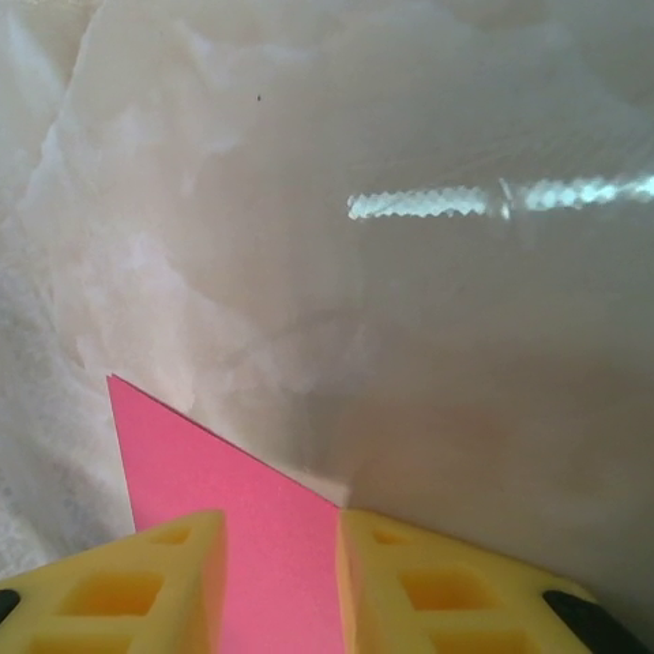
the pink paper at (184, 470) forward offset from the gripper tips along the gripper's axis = 3.3 centimetres
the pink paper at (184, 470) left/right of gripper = left
